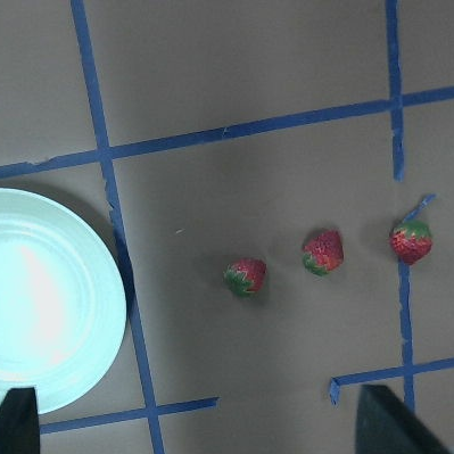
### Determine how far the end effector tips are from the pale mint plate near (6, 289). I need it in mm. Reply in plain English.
329 millimeters.

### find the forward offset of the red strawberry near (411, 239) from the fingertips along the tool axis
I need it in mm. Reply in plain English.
It's 282 millimeters.

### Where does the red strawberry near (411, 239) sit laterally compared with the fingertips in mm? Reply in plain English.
Should be 186 millimeters to the right.

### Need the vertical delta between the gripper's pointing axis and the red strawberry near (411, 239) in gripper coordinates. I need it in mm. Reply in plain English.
7 millimeters up in the wrist view.

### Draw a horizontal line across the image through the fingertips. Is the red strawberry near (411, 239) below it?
No.

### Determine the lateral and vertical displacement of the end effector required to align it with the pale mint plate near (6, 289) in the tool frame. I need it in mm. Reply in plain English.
It's 148 millimeters to the left and 39 millimeters down in the gripper's frame.

